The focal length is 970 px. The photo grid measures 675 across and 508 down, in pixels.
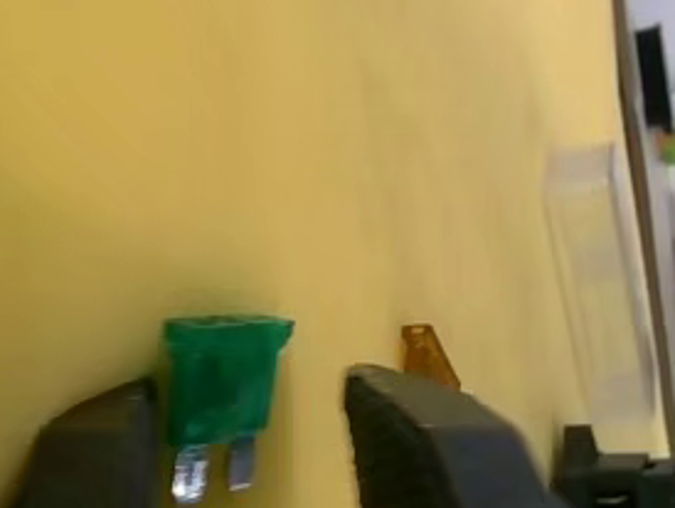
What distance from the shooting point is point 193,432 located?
95mm

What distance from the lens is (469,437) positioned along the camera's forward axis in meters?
0.08

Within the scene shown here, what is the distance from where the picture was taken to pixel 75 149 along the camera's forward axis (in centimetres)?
9.3

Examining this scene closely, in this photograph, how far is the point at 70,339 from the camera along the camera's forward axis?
0.287 feet

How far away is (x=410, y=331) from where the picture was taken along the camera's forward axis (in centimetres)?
16.8

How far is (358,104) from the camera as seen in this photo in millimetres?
172

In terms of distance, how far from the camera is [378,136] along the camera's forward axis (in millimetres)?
178

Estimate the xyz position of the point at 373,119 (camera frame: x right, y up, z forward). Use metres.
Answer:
(0.006, 0.024, 0.179)

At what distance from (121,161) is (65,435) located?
0.03 metres

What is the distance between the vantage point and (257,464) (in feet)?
0.37

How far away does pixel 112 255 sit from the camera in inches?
3.79

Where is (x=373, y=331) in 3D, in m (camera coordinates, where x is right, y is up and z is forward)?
(0.005, -0.012, 0.154)

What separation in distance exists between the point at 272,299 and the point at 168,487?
35mm

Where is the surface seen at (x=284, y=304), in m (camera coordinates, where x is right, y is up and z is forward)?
(-0.007, -0.006, 0.126)
